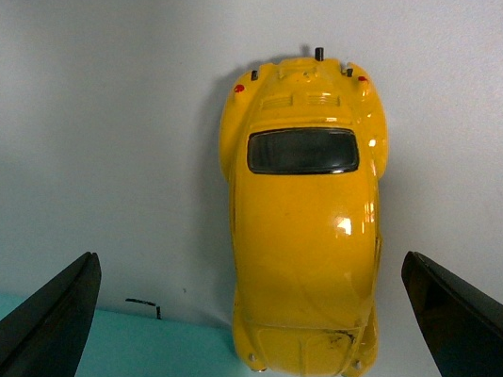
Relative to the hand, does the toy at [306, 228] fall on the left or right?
right
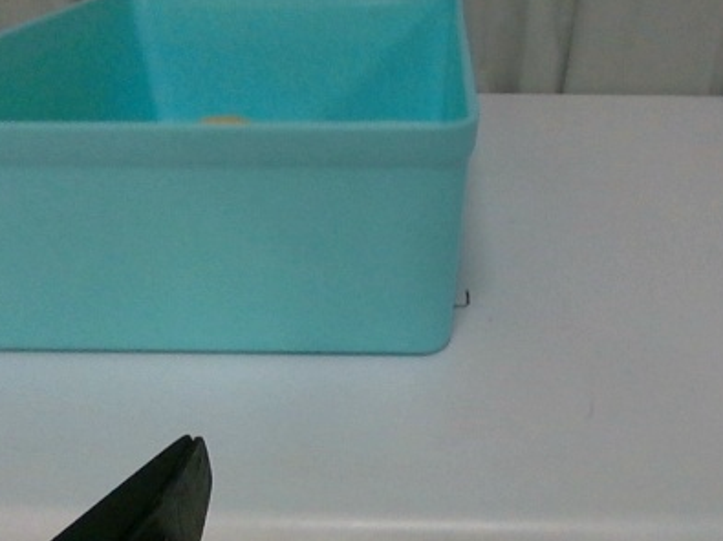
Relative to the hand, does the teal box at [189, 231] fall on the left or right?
left
